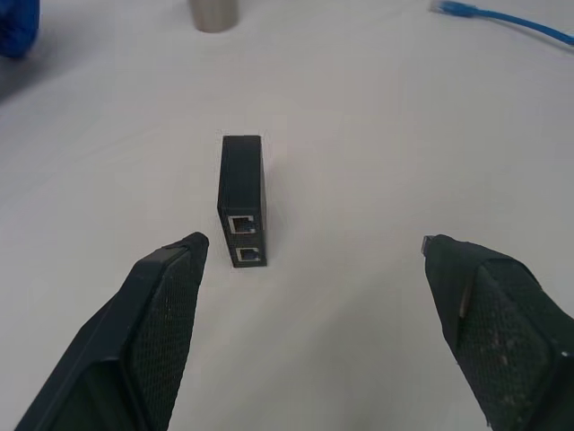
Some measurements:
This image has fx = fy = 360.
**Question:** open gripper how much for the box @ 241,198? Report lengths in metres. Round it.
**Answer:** 0.02 metres.

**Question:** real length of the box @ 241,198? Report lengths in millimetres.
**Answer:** 68 millimetres.

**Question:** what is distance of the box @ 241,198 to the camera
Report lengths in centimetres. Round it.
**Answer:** 16 centimetres.

